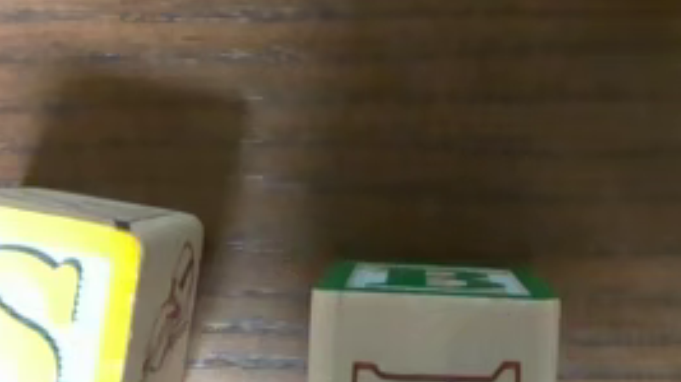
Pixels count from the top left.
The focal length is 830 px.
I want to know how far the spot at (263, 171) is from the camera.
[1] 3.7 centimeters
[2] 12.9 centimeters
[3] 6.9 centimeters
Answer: [2] 12.9 centimeters
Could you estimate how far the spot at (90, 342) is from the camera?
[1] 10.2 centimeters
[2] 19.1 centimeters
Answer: [1] 10.2 centimeters
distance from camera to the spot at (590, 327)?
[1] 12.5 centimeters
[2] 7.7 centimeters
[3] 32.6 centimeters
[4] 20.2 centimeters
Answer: [1] 12.5 centimeters
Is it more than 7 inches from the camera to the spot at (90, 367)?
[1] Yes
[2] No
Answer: [2] No
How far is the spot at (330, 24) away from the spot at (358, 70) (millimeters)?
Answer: 8 millimeters
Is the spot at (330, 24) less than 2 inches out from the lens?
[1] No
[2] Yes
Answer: [1] No
